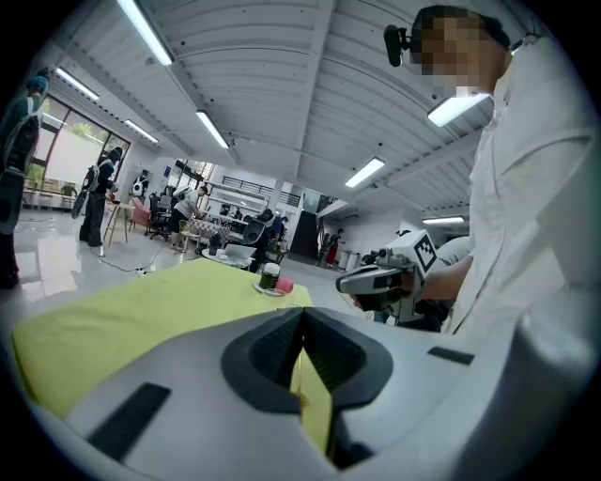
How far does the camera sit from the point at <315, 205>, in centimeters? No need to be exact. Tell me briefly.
Relative to the camera, the point at <315, 205> sits at a depth of 426 centimeters.

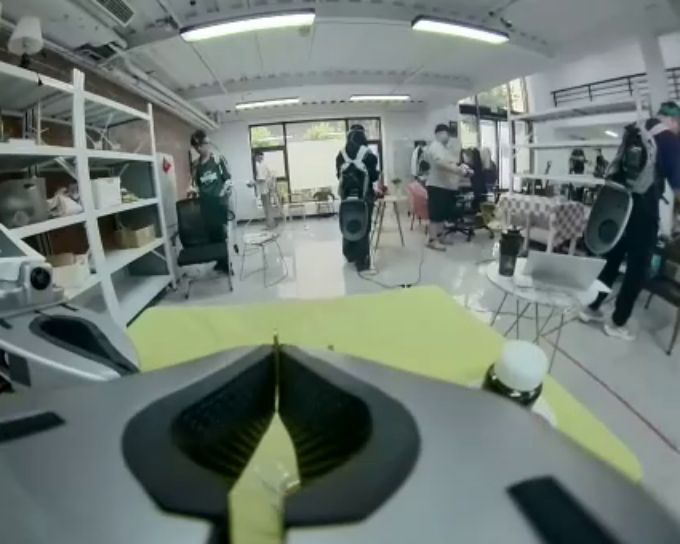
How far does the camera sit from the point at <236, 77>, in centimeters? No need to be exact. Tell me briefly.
Relative to the camera, the point at <236, 77> sits at a depth of 258 centimeters.

